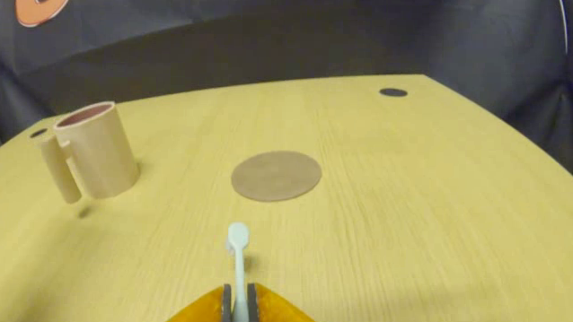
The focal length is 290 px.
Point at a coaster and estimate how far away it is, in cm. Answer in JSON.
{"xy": [276, 174], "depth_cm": 30.7}
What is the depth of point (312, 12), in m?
0.527
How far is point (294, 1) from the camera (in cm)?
51.8
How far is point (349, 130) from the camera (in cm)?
37.5
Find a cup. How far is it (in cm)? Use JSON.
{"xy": [96, 148], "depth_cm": 28.4}
